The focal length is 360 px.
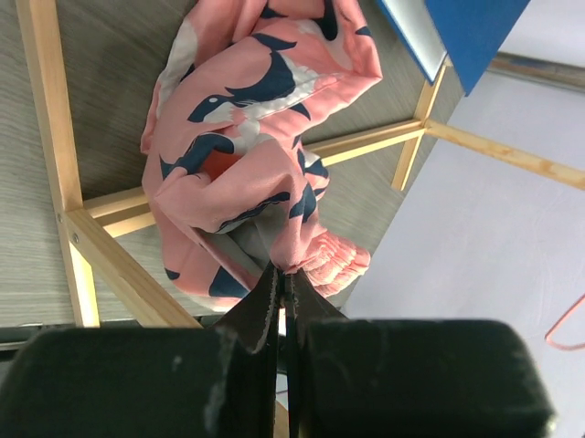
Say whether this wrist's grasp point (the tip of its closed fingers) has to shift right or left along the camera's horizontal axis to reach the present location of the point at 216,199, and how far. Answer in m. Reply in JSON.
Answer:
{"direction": "left", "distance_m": 0.027}

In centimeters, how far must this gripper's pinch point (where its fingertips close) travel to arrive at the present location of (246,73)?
11.5

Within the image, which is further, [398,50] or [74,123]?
[398,50]

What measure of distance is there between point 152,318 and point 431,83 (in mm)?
449

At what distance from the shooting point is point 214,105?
0.184m

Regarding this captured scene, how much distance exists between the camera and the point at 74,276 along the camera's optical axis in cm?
26.3

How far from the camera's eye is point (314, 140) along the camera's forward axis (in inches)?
17.81

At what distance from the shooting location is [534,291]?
742mm

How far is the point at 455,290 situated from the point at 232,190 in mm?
797

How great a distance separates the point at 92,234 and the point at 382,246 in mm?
769

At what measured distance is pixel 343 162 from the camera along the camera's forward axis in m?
0.534

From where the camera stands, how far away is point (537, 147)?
79.1cm

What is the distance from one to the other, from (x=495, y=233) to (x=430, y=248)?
0.473 feet

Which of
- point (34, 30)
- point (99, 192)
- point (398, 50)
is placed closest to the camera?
point (34, 30)

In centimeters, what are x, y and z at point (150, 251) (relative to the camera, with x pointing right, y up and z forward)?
(-13.2, -2.8, 33.1)

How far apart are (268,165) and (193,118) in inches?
2.42

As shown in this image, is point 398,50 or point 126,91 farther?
point 398,50

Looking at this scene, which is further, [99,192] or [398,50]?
[398,50]

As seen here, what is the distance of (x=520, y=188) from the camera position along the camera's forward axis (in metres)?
0.786

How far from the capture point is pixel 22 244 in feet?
0.795

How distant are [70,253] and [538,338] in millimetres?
841

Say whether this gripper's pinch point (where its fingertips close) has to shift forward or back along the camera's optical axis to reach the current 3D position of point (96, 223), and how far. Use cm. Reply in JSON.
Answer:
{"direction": "forward", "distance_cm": 8.2}

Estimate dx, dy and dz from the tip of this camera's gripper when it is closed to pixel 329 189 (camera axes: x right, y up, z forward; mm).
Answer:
(57, 66, 389)

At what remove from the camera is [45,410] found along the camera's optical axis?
0.029 m

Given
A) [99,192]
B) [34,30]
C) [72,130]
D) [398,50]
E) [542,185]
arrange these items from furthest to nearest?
1. [542,185]
2. [398,50]
3. [99,192]
4. [72,130]
5. [34,30]

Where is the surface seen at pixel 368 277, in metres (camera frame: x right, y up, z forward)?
(0.191, -0.144, 0.909)

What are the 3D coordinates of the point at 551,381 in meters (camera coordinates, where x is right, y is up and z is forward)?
(0.514, -0.321, 0.707)
